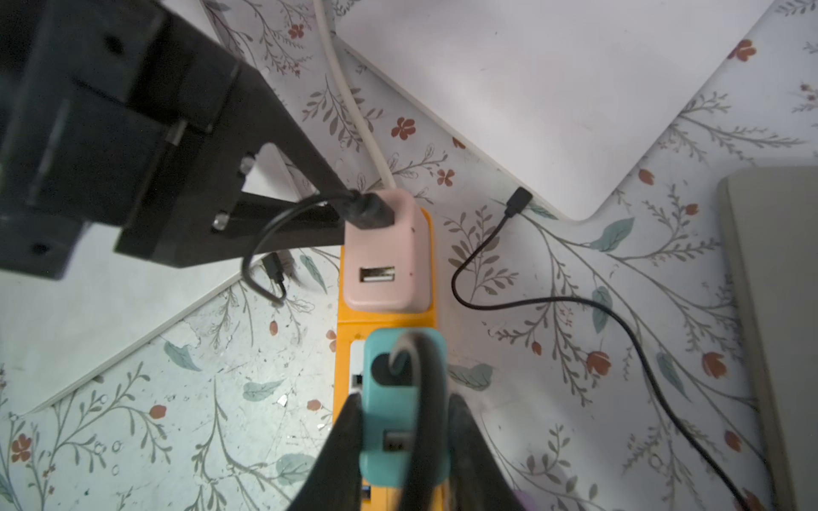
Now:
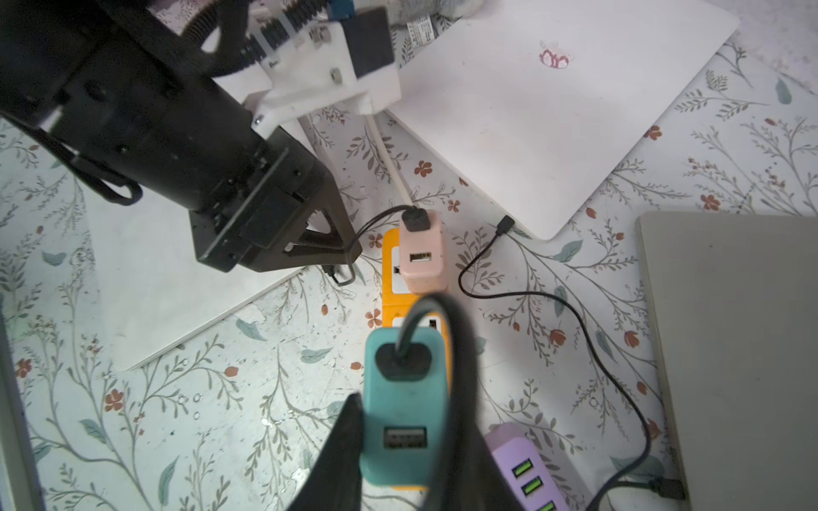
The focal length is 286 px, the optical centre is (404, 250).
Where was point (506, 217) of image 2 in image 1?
[520, 190]
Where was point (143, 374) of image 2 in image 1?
[55, 414]
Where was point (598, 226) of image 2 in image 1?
[658, 196]
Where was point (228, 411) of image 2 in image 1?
[154, 465]
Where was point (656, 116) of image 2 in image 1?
[748, 25]
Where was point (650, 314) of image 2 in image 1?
[745, 326]
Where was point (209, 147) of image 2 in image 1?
moved
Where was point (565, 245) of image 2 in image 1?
[609, 226]
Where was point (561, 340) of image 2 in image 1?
[604, 367]
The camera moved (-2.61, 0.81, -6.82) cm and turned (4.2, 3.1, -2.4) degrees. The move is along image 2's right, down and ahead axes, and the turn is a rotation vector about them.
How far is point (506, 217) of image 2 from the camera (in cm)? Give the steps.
Match in image 1: (520, 190)
Lens distortion: small
Corrected for the turn = (520, 190) rotated by (-4.2, -3.1, 2.4) degrees = (503, 217)
Shift in x = 503 - 506 = -3 px, too small to triangulate
Depth ≈ 24.2 cm
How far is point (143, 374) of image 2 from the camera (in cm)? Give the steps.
Match in image 1: (55, 414)
Lens distortion: small, but non-square pixels can throw off triangulation
Depth ≈ 23.3 cm
